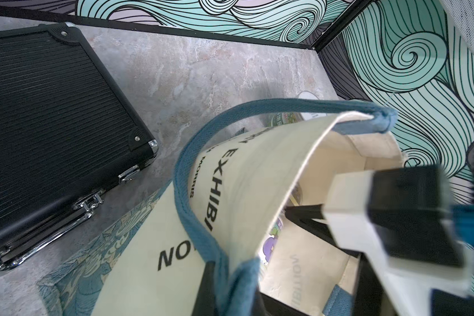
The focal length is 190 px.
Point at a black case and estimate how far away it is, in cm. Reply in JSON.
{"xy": [56, 138], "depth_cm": 21.2}
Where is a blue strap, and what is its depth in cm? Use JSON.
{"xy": [234, 288], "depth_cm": 7.4}
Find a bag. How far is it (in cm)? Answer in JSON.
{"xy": [206, 225], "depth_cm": 11.1}
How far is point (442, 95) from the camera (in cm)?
51.7
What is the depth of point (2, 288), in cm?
20.0
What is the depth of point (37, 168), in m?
0.20
